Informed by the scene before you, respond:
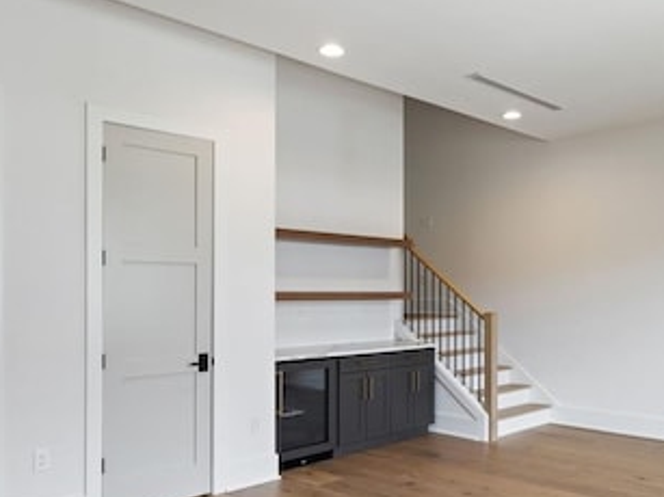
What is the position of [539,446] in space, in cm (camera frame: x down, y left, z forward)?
(174, -183, 541)

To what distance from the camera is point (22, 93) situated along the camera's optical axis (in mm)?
3898

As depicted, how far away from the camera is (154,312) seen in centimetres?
426

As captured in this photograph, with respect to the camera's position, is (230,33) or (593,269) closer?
(230,33)

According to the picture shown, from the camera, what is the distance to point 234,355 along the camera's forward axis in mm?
4586

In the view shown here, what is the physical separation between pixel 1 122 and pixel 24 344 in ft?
3.83

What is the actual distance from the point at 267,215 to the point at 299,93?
69.8 inches

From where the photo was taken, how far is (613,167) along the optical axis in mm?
6174

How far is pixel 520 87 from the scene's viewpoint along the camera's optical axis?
16.5 feet

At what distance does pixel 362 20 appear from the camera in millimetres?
3990

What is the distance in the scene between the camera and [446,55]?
444 cm

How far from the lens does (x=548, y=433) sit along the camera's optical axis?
19.4 ft

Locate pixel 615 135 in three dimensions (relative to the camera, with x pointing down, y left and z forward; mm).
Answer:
(-1112, -2777, 6176)

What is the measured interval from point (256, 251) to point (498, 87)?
7.29ft

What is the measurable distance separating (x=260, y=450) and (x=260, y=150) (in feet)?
7.00

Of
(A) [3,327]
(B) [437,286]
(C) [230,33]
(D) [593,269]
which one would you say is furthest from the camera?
(B) [437,286]

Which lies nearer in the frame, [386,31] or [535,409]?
[386,31]

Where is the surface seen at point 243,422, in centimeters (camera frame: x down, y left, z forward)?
(122, 60, 461)

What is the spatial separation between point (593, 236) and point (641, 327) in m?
1.04

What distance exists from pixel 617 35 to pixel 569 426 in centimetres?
387

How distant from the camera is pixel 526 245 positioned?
688 cm

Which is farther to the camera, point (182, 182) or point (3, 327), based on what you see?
point (182, 182)

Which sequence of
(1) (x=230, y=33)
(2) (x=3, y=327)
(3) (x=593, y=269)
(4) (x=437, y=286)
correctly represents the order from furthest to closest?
(4) (x=437, y=286) > (3) (x=593, y=269) > (1) (x=230, y=33) > (2) (x=3, y=327)
